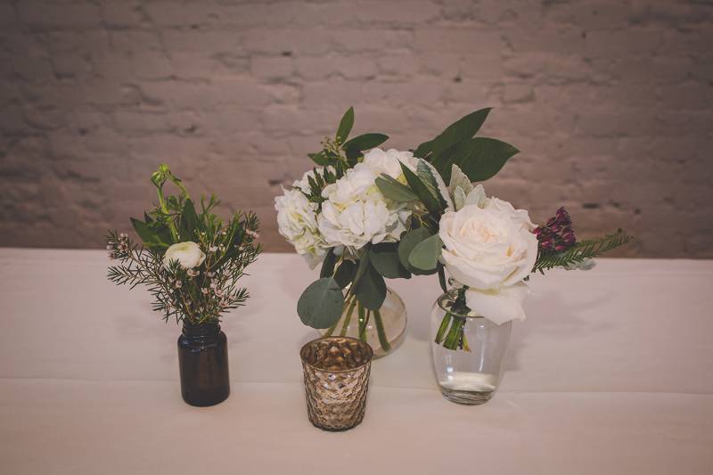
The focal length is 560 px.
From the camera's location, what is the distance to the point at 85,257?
4.03ft

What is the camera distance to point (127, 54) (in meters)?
2.11

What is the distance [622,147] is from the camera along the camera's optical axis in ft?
7.00

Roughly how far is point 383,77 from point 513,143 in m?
0.56

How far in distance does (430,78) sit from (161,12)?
3.37 feet

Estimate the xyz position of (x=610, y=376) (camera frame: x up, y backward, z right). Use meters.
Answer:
(-0.20, -0.82, 0.37)

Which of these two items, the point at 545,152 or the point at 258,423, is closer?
the point at 258,423

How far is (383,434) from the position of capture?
0.69 m

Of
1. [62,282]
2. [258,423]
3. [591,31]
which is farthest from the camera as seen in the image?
[591,31]

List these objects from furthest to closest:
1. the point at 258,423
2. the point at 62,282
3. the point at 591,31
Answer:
the point at 591,31 → the point at 62,282 → the point at 258,423

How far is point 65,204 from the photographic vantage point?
228 cm

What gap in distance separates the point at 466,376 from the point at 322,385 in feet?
0.67

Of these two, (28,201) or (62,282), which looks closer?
(62,282)

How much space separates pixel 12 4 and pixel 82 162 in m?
0.62

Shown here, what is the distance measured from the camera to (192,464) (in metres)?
0.64

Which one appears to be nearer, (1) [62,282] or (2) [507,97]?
(1) [62,282]

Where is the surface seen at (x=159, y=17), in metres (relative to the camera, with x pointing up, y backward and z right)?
(0.82, -2.07, -0.73)

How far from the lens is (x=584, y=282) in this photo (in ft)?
3.72

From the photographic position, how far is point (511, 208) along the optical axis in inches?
26.4

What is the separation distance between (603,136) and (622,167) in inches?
5.7

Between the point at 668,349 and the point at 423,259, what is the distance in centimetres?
52

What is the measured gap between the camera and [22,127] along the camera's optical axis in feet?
7.24

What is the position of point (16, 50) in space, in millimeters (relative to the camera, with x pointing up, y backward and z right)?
(717, -2133, -1302)
